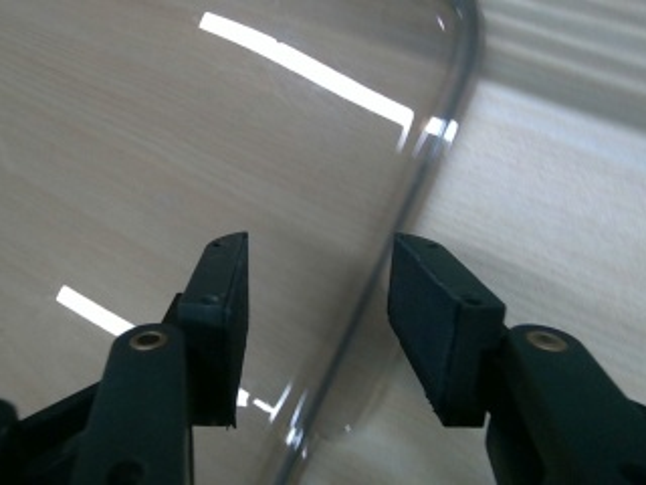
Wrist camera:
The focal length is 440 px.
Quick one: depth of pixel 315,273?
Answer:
13.0 cm from the camera.
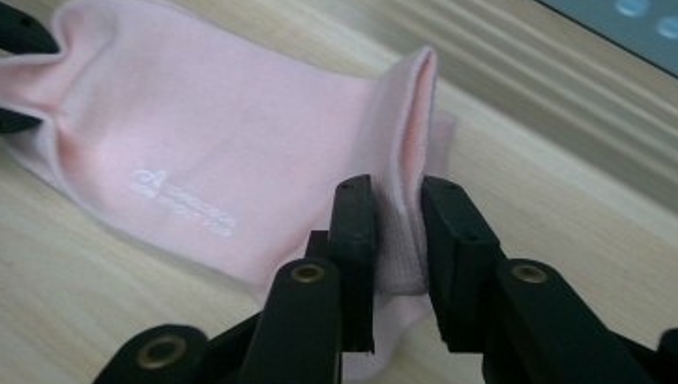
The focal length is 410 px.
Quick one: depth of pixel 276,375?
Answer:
5.0 cm from the camera.
